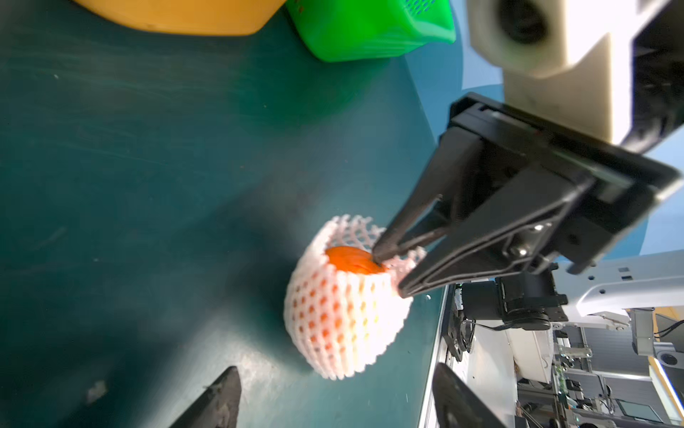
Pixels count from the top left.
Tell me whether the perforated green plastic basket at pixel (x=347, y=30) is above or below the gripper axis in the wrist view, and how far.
5.3 inches up
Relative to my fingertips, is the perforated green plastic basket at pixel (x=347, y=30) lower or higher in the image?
higher
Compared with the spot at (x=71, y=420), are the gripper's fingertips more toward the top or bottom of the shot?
top
